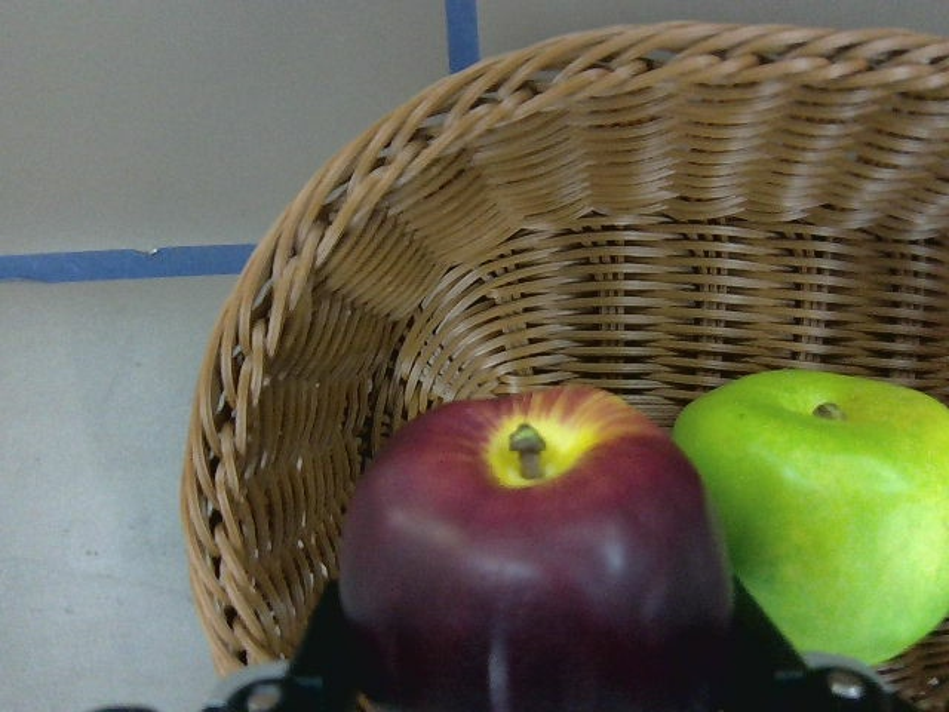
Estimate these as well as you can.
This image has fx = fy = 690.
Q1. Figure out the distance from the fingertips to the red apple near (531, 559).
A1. 4.8 cm.

